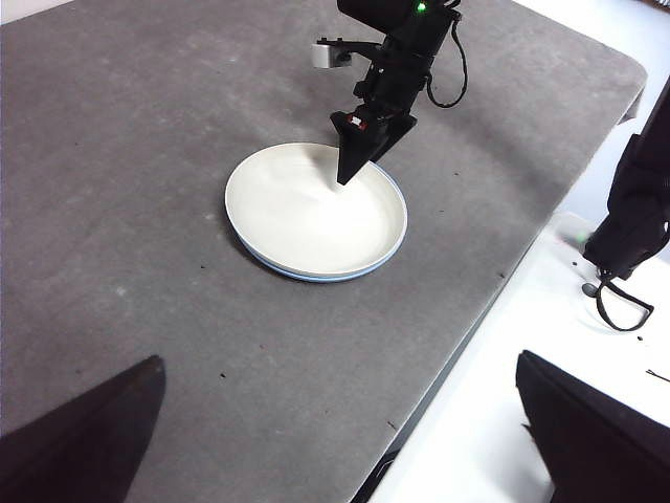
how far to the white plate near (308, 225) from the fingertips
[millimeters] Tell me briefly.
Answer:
418 millimetres in a straight line.
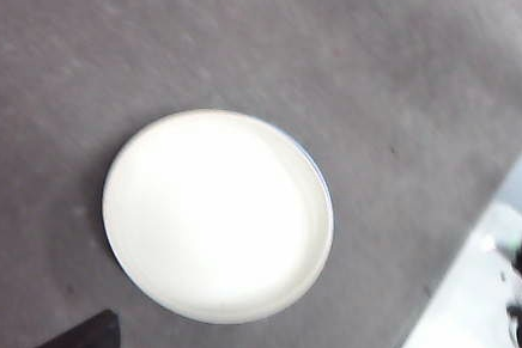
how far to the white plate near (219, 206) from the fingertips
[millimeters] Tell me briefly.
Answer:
394 millimetres in a straight line.
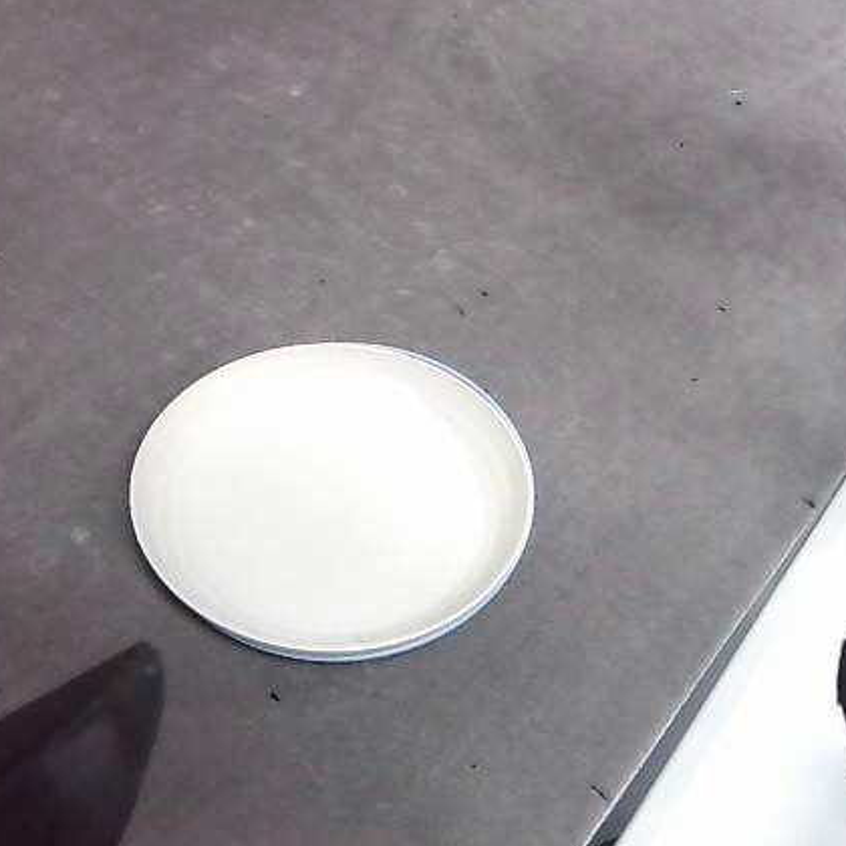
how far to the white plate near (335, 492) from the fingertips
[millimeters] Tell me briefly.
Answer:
391 millimetres in a straight line.
